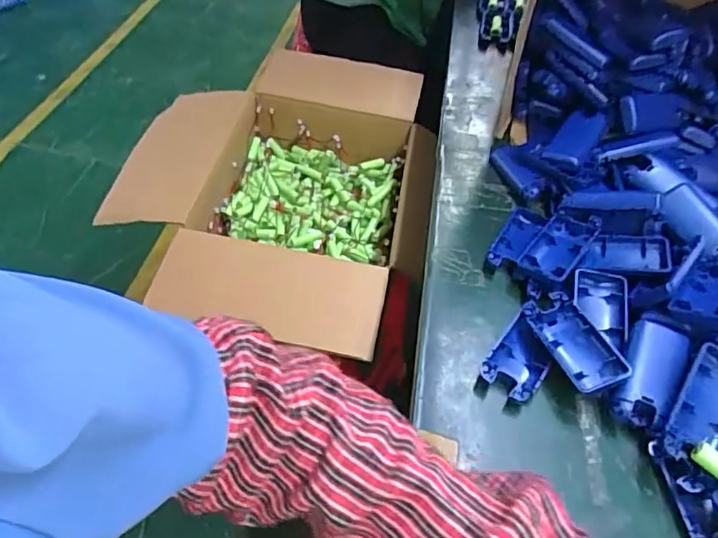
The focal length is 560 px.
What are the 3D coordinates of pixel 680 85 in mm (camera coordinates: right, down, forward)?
(336, -192, 589)

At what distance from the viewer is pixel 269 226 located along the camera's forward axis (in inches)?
33.77

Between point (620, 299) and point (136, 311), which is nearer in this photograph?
point (136, 311)

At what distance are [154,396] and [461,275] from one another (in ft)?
1.089

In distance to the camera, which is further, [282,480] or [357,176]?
[357,176]

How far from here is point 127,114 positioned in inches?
73.22

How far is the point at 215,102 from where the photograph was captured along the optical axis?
93.9 cm

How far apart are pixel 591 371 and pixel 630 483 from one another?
3.19 inches

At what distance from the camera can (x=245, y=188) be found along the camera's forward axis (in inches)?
34.39

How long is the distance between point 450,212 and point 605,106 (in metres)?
0.217

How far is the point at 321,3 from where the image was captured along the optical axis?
1.185 m

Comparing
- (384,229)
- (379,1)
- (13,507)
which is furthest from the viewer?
(379,1)

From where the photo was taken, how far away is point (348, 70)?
1002 millimetres

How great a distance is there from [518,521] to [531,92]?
1.627 feet

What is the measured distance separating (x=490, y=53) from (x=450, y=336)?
48.7 centimetres

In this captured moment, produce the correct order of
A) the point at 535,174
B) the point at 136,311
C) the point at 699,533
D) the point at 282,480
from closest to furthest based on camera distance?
the point at 136,311 < the point at 282,480 < the point at 699,533 < the point at 535,174

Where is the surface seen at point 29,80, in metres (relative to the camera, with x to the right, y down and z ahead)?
(-1.164, -0.665, 1.992)

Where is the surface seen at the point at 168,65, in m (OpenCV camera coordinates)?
(-0.674, -0.721, 1.997)

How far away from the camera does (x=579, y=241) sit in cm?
51.8

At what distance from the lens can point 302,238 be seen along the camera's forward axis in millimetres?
840

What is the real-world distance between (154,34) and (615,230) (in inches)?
75.93

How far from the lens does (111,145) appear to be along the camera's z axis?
1788 millimetres

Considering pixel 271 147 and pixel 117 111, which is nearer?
pixel 271 147
